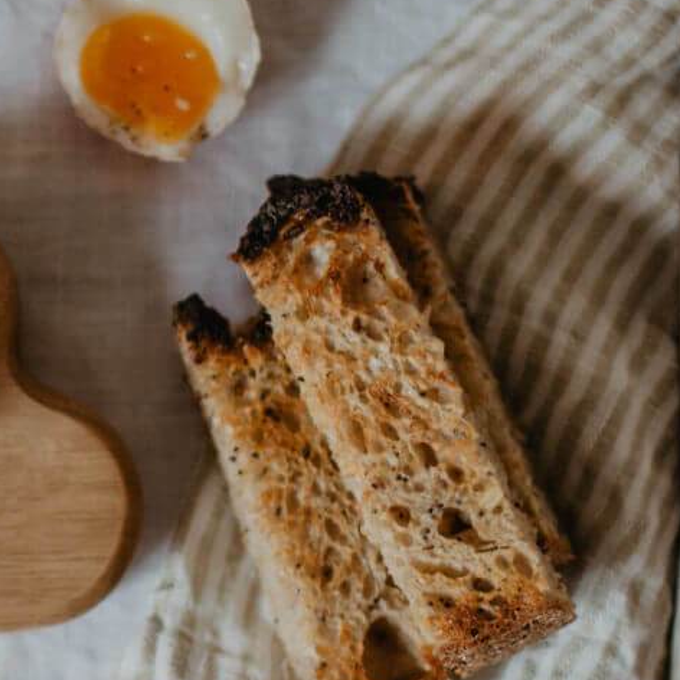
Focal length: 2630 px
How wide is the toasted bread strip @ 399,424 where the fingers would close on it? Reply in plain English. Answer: 26mm or so.
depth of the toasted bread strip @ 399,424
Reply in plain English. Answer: Maybe 469mm.
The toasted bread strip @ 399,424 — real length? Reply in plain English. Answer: 93mm end to end.
